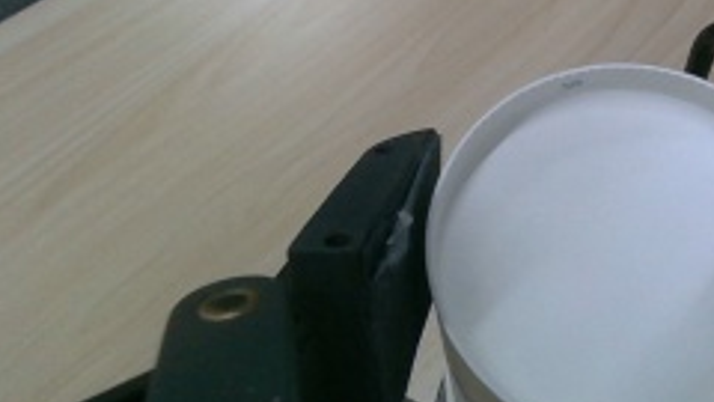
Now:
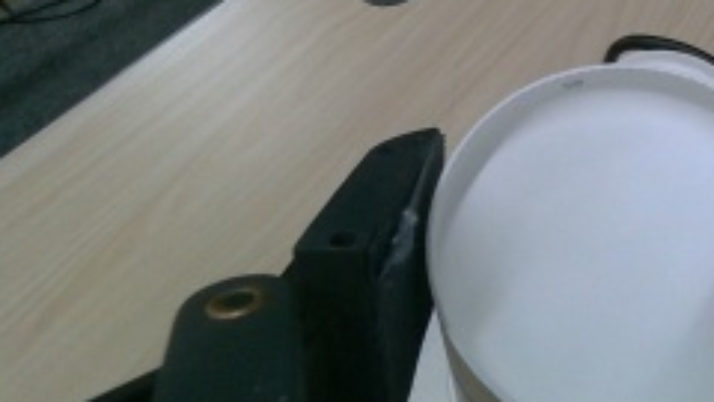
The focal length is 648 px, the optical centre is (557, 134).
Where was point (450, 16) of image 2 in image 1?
out of view
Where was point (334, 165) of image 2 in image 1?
[404, 55]
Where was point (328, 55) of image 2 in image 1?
out of view
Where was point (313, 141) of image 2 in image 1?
[381, 24]
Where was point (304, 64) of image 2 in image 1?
out of view
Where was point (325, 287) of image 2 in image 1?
on the gripper
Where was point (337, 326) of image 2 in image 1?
on the gripper
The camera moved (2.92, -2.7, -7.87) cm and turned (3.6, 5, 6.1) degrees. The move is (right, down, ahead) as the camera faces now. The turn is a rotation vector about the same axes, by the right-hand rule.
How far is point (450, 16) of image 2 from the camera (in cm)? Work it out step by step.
Match in image 1: out of view, so can't triangulate
Depth ≈ 44.9 cm
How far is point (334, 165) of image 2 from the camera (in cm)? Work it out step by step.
Match in image 1: (404, 55)
Lens distortion: small
Corrected for the turn = (404, 55) rotated by (-3.6, -5, -6.1) degrees = (338, 115)
Parallax in y = 115 - 165 = -50 px
Pixels from centre = 115 - 134 = -19 px
Depth = (focal length · move down - pixels from centre · move ahead) / parallax = (648 · (-2.7) - (-19) · (-7.87)) / (-50) = (-1749.6 - 149.53) / (-50) = -1899.13 / (-50) = 38.0 cm
